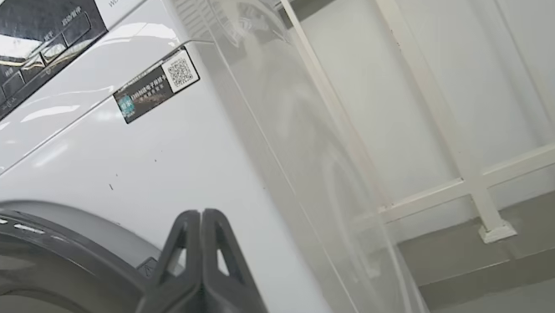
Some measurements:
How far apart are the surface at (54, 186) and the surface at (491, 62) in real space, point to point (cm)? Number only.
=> 114.4
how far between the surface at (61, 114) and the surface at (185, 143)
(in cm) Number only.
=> 9.8
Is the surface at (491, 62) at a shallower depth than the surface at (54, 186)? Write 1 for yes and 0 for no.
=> 0
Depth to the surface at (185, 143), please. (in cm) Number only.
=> 26.5
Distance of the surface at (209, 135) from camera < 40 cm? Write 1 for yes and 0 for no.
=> 1
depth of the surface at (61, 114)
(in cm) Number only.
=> 27.5
